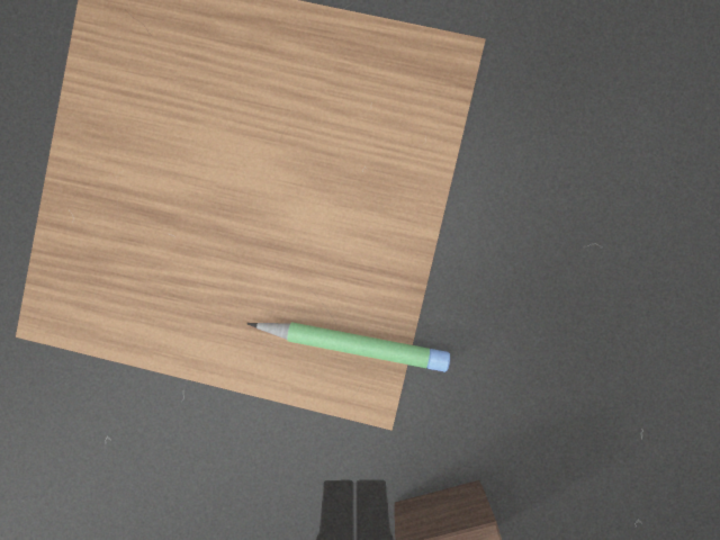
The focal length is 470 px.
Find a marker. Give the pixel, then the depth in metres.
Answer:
[358,344], 0.296 metres

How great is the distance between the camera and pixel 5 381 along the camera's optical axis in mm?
324

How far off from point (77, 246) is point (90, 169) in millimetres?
53

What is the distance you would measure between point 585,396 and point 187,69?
1.092ft

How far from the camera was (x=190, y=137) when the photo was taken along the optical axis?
308 millimetres

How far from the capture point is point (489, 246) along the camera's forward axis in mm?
302

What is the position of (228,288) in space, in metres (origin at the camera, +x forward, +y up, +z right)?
(0.311, -0.012, -0.087)

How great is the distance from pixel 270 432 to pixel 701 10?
14.92 inches

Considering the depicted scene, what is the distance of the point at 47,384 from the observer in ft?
1.058

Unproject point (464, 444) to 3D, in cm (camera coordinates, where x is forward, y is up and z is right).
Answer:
(30.9, -11.4, 6.8)

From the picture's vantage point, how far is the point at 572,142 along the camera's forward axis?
0.296 metres

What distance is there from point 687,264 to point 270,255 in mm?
264

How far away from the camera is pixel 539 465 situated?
0.307 m

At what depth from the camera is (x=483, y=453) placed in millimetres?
309

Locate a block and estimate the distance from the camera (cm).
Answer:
(447, 515), 28.0 cm

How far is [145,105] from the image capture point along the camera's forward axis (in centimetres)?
30.8
